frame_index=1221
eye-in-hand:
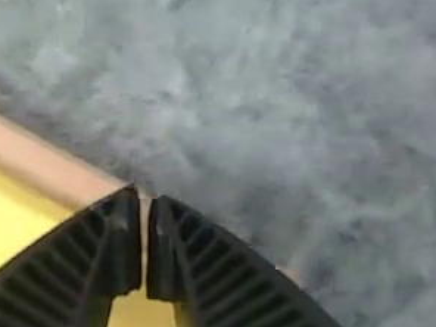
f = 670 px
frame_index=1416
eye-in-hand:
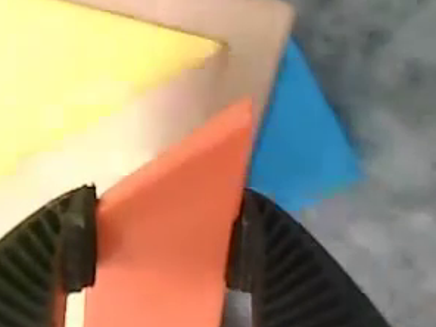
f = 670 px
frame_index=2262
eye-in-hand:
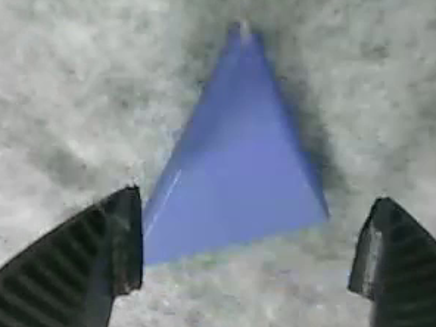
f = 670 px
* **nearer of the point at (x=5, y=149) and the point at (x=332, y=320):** the point at (x=5, y=149)
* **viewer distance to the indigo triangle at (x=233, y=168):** 5 in
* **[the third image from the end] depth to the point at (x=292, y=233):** 6 in
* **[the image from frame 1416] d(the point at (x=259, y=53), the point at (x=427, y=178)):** 2 in
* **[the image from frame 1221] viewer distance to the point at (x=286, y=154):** 6 in
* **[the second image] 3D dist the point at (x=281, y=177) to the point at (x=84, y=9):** 2 in
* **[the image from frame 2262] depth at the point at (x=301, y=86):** 5 in
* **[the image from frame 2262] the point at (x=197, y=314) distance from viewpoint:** 7 in
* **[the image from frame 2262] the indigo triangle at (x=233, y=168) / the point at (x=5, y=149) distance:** 2 in
